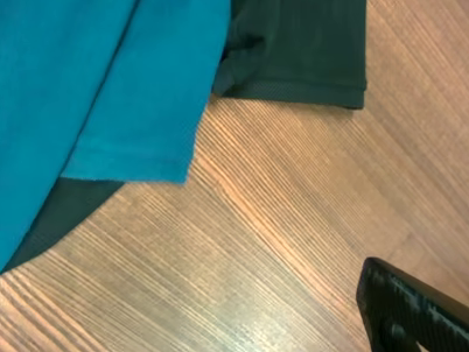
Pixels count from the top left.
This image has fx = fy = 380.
1. you're the gripper. is the black garment at pixel x=292, y=60 less than 32 centimetres from your fingertips?
Yes
